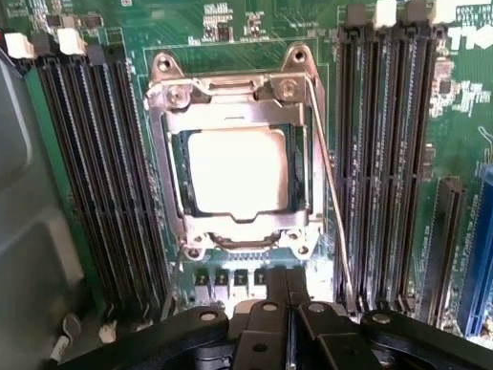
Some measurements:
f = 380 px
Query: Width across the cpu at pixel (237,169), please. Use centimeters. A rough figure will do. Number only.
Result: 4
